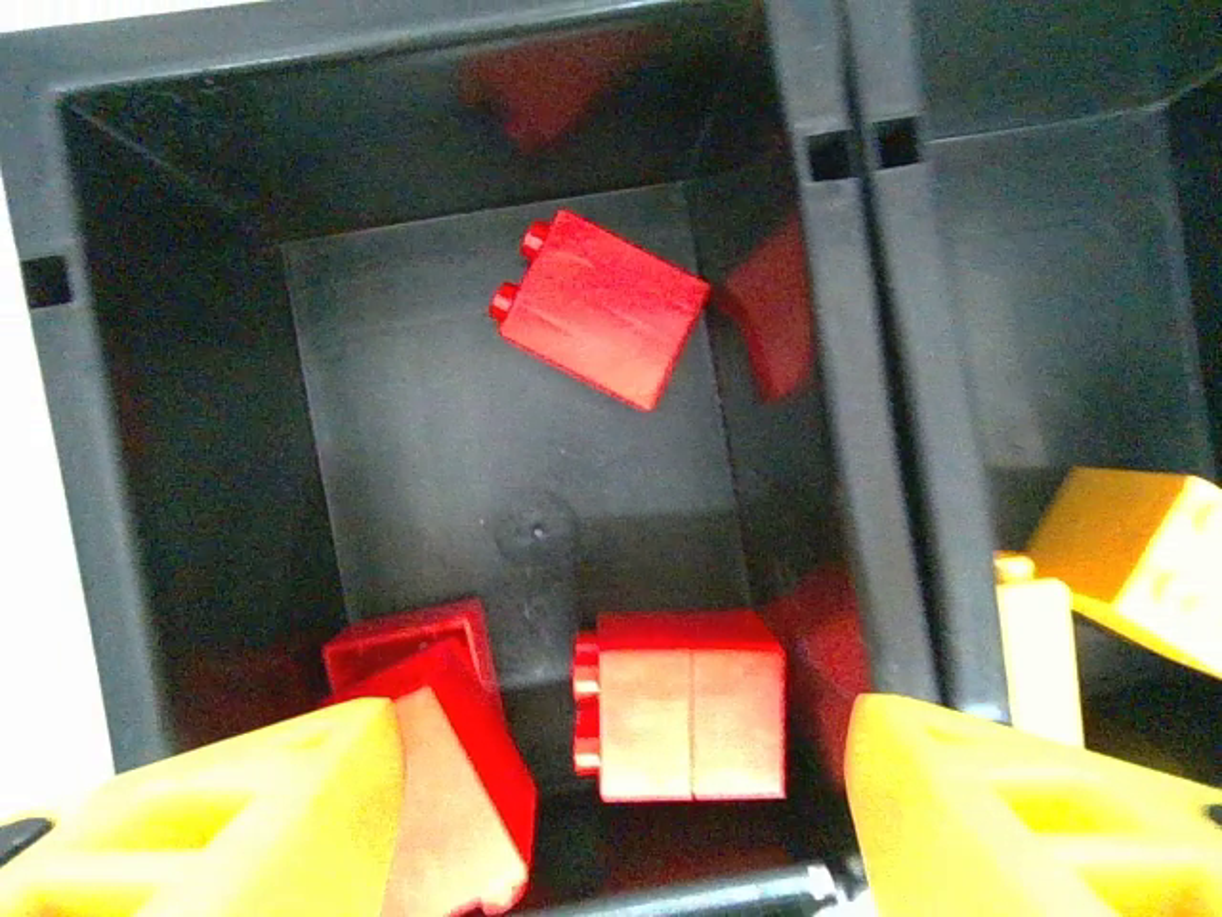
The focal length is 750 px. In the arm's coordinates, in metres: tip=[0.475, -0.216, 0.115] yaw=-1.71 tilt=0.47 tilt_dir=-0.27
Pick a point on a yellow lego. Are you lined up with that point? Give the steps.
Yellow lego: pixel (1131, 539)
Going straight down, the gripper lands at: (602, 620)
Offset right in the image ~ 0.112 m
Offset up in the image ~ 0.017 m
Image right, in the arm's axes = (cos(yaw), sin(yaw)) = (cos(-1.71), sin(-1.71)) = (-0.139, -0.990)
Image up, in the arm's axes = (-sin(yaw), cos(yaw)) = (0.990, -0.139)
Move = offset right * image right + offset up * image up = 0.112 * (-0.139, -0.990) + 0.017 * (0.990, -0.139) = (0.001, -0.113) m
Goal = tip + move = (0.475, -0.216) + (0.001, -0.113) = (0.476, -0.329) m
Length of the move = sqrt(0.001**2 + (-0.113)**2) = 0.113 m
Lined up (within 0.02 m)? 0.113 >= 0.02, so no
